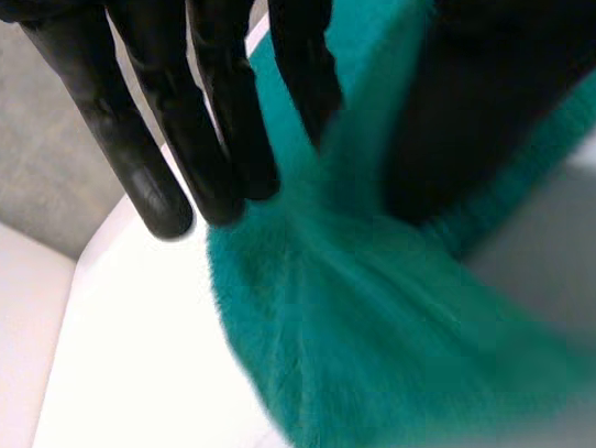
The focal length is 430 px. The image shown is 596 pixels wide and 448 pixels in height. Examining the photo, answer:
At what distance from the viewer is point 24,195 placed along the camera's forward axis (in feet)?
1.952

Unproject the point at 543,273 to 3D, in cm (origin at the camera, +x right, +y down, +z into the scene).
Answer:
(8.1, 1.6, 14.3)

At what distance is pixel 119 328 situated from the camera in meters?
0.361

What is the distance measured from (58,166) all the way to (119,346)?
1.200 ft

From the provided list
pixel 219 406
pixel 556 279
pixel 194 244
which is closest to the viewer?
pixel 556 279

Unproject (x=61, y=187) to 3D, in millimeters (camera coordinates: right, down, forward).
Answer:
(-339, -52, 607)

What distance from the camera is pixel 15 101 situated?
54.8 cm

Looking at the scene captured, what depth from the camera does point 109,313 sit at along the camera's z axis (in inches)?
15.73

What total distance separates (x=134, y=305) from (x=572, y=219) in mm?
326

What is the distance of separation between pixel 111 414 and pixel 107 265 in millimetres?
240

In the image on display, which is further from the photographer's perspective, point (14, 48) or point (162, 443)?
point (14, 48)

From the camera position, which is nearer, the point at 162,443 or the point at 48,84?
the point at 162,443

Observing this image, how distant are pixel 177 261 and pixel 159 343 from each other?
0.075 metres

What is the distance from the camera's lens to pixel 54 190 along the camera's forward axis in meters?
0.606

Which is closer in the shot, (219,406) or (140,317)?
(219,406)

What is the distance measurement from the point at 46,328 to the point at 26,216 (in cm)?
20.2

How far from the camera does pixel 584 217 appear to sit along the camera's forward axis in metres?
0.144

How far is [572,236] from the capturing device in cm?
14.4

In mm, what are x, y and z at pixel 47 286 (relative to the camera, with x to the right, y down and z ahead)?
(-328, 82, 551)

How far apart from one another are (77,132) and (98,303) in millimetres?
271

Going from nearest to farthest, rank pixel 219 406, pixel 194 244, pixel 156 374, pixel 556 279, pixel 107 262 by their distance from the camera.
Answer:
pixel 556 279, pixel 219 406, pixel 156 374, pixel 194 244, pixel 107 262

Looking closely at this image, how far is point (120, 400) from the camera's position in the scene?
290 millimetres

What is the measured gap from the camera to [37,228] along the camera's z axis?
619 mm
